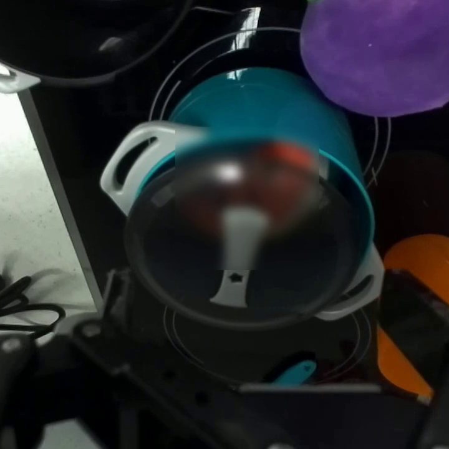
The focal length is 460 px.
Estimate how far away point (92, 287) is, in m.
0.404
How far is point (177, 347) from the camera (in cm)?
44.8
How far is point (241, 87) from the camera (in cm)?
21.8
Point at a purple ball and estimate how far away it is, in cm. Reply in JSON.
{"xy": [396, 52], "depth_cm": 16.8}
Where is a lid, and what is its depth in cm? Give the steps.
Position in the image: (243, 247)
Endpoints: (126, 252), (357, 222)
Size in pixels = sqrt((357 - 126)^2 + (252 - 222)^2) = 233 px
True size ≈ 10.9 cm
Distance from the camera = focal length * true size / size in pixels = 460 * 10.9 / 233 = 21.5 cm
